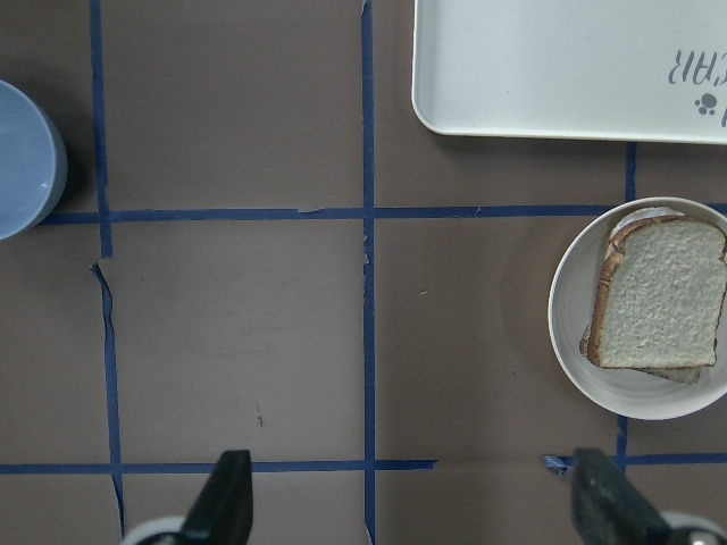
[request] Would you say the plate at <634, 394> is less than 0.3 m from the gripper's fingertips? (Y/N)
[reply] N
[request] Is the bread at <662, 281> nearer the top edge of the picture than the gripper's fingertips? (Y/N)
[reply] Y
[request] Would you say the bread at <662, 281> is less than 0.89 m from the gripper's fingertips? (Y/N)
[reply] Y
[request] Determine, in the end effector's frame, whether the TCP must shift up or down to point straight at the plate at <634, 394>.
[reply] down
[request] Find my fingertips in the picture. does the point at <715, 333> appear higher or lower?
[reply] higher
